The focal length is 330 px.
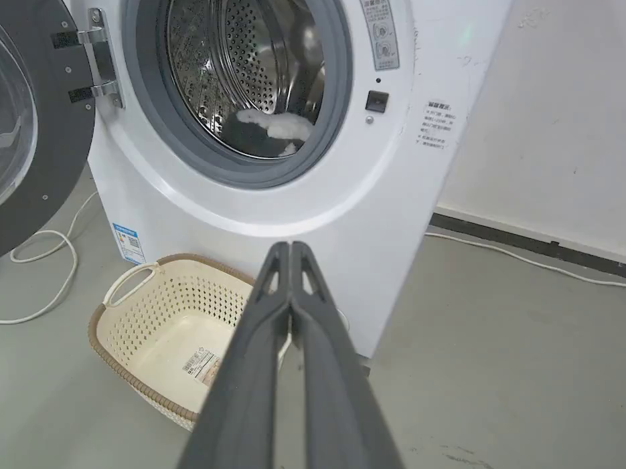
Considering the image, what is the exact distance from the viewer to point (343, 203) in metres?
0.462

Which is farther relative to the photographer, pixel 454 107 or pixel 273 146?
pixel 273 146

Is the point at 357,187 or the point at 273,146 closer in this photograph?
the point at 357,187

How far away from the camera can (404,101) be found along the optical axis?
366mm

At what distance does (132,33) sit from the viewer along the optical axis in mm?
426

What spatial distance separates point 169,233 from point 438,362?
0.592 metres

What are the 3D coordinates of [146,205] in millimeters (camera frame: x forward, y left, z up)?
(600, 320, 56)

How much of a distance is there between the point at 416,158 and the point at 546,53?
585 millimetres

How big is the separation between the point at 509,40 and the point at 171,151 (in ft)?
2.420

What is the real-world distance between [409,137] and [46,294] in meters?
0.814

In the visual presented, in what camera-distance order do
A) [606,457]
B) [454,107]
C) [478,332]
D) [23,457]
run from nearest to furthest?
[454,107] < [23,457] < [606,457] < [478,332]

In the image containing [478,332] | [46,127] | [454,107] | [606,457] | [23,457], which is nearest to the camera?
[454,107]

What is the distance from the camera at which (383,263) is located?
1.582 feet

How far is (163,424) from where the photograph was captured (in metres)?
0.516

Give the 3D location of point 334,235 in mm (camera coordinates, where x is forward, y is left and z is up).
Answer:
(484, -29, -2)

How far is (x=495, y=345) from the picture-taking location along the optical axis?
719mm

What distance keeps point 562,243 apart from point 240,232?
0.870 metres

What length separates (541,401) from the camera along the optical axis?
0.634 metres

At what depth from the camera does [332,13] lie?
339 millimetres

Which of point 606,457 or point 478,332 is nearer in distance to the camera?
point 606,457

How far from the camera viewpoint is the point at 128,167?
556mm

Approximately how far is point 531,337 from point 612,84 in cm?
55.9

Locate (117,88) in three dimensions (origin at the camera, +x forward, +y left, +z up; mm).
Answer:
(484, 308, 231)
